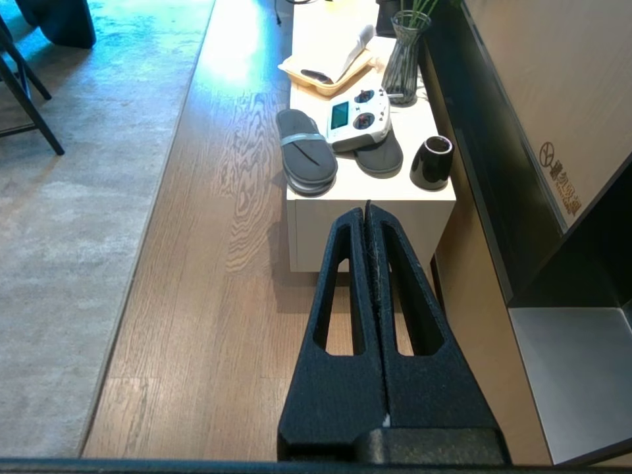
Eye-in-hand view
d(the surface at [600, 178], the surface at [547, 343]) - 0.332 metres
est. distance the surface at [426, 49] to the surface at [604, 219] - 0.869 metres
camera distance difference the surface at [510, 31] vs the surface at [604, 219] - 0.176 metres
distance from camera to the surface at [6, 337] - 1.147 metres
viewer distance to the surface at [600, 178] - 0.581 metres
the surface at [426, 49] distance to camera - 1.278 metres
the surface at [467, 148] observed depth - 1.022 metres
